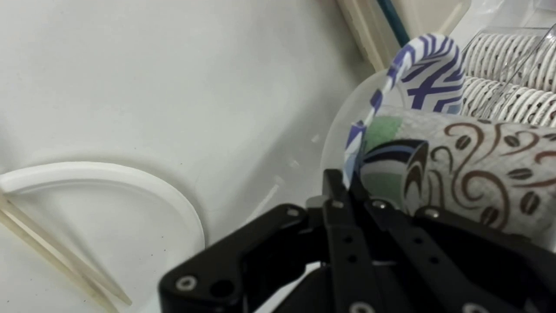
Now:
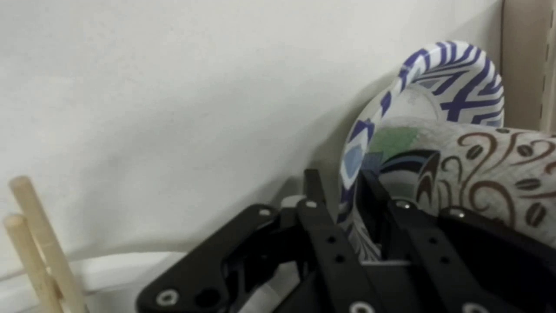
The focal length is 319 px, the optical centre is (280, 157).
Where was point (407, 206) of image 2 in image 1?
on the gripper
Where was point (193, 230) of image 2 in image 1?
[75, 149]
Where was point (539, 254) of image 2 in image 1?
on the gripper
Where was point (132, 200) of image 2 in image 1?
[16, 137]
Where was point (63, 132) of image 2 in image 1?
out of view
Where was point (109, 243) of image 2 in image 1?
[14, 167]
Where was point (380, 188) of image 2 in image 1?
on the gripper
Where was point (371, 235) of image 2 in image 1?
on the gripper
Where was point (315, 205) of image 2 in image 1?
on the gripper
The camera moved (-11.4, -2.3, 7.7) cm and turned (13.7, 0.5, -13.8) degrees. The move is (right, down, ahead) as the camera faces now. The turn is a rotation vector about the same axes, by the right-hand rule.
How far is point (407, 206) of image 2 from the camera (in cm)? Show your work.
Same point in image 1: it moves with the camera, so can't triangulate
Estimated depth ≈ 12.6 cm
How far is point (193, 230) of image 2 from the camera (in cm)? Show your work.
Same point in image 1: (75, 149)
Lens distortion: small
Without the rotation = (75, 149) rotated by (-13.7, -0.5, 13.8) degrees = (69, 175)
Parallax in x = 69 - 193 = -124 px
Pixels from centre = 69 - 280 = -211 px
Depth = (focal length · move right - pixels from centre · move ahead) / parallax = (319 · (-11.4) - (-211) · 7.7) / (-124) = (-3636.6 - (-1624.7)) / (-124) = -2011.9 / (-124) = 16.2 cm
